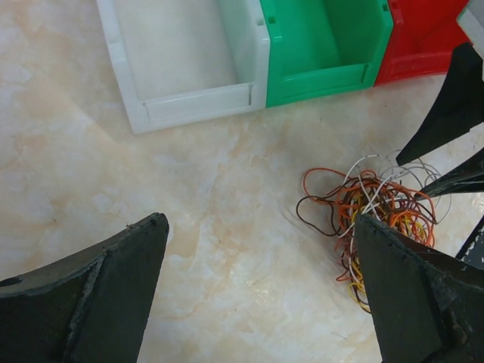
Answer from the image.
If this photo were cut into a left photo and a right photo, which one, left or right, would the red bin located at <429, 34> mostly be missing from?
Left.
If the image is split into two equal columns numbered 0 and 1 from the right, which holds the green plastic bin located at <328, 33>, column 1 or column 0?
Column 0.
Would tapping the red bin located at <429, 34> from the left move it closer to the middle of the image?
No.
